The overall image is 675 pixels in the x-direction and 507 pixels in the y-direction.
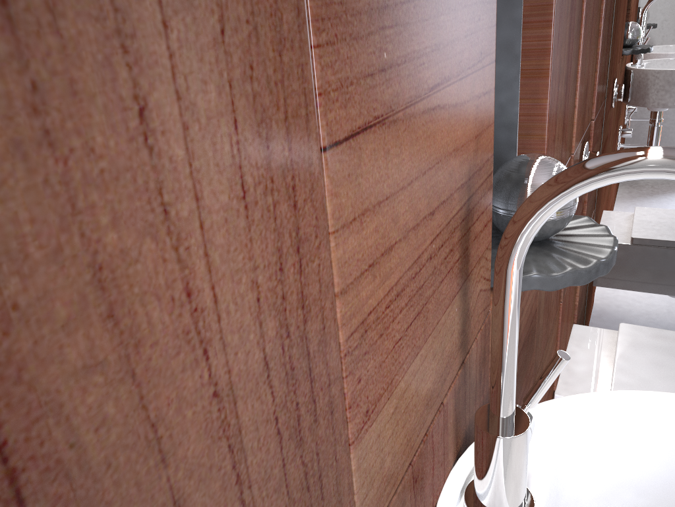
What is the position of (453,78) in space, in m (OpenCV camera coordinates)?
(0.08, -0.12, 0.40)

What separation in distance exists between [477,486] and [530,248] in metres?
0.30

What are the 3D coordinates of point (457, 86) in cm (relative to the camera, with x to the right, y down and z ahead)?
(8, -12, 41)

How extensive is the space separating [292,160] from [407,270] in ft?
0.50

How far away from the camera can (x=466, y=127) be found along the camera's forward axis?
443 mm

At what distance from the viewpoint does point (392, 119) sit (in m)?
0.31

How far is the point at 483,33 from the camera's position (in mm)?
456

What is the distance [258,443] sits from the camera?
23 centimetres

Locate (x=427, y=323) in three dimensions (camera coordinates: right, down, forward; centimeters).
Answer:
(6, 5, 41)

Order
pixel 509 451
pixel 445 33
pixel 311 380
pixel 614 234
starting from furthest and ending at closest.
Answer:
pixel 614 234, pixel 509 451, pixel 445 33, pixel 311 380

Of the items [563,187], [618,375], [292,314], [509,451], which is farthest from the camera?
[618,375]

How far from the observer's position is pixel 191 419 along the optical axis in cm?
19

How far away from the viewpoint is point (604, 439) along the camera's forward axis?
1.99 feet

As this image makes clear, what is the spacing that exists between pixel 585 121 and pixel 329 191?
113 centimetres

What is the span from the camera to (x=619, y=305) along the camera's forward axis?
1.80 meters

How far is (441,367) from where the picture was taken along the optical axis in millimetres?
457

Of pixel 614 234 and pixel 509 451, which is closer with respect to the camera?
pixel 509 451

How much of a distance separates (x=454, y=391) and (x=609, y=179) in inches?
9.2

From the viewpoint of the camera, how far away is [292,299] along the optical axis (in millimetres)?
241

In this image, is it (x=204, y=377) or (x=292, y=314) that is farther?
(x=292, y=314)

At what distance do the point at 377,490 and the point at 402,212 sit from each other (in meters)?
0.17

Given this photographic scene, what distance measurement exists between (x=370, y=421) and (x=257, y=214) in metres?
0.17

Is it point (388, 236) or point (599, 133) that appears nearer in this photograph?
point (388, 236)
